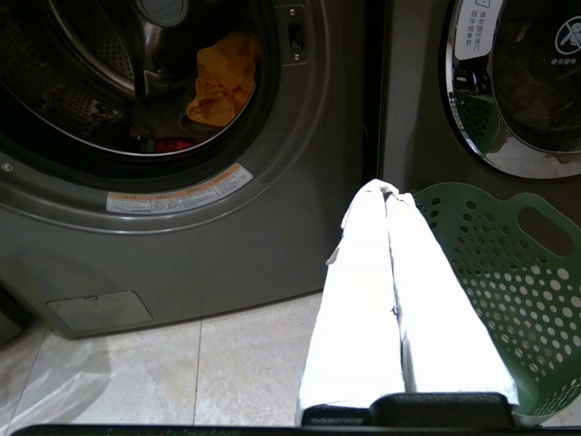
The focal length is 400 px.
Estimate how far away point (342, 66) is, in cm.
54.7
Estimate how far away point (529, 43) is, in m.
0.544
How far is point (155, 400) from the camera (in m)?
0.727
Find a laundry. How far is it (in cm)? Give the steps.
Position in the image: (221, 78)
Edge pixels: (214, 126), (234, 33)
Size in the image = sqrt((234 - 214)**2 + (126 - 33)**2) = 95 px
Real size ~ 18.2 cm
Depth = focal length * real size / size in the image = 400 * 18.2 / 95 = 76.6 cm
